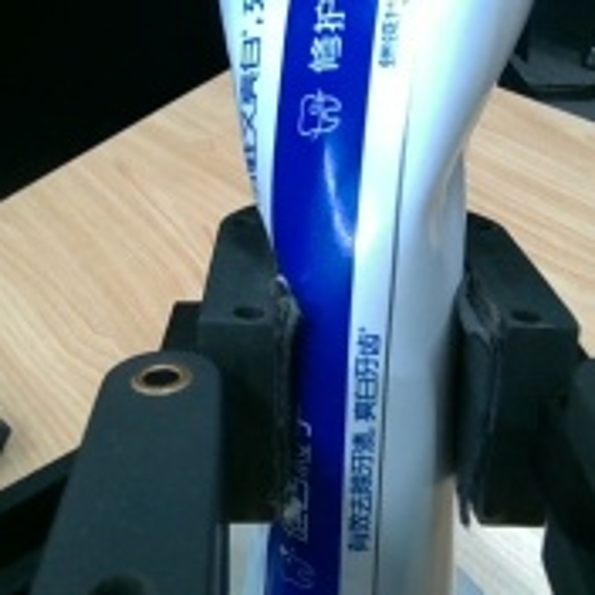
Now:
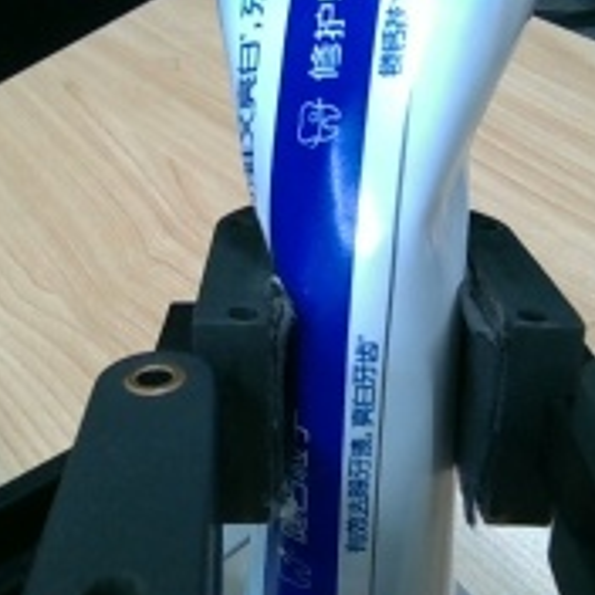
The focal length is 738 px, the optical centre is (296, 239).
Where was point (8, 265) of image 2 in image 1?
[70, 315]
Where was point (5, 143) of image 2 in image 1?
[66, 215]
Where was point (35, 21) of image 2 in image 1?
[90, 112]
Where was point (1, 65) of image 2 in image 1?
[60, 151]
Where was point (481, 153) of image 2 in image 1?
hidden
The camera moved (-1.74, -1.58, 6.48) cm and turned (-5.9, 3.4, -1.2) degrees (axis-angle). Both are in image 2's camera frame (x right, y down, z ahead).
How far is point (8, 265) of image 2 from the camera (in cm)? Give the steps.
In image 1: (70, 315)
Lens distortion: small
Corrected for the turn = (70, 315) rotated by (5.9, -3.4, 1.2) degrees = (22, 234)
Disparity in y = 234 - 265 = -31 px
Pixels from centre = 234 - 239 = -5 px
Depth = (focal length * move down - pixels from centre * move ahead) / disparity = (738 * (-1.58) - (-5) * 6.48) / (-31) = (-1166.04 - (-32.4)) / (-31) = -1133.64 / (-31) = 36.6 cm
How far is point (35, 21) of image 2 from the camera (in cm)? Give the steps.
In image 1: (90, 112)
Lens distortion: small
Corrected for the turn = (90, 112) rotated by (5.9, -3.4, 1.2) degrees = (40, 24)
Disparity in x = 40 - 35 = 5 px, too small to triangulate
Depth ≈ 66.0 cm
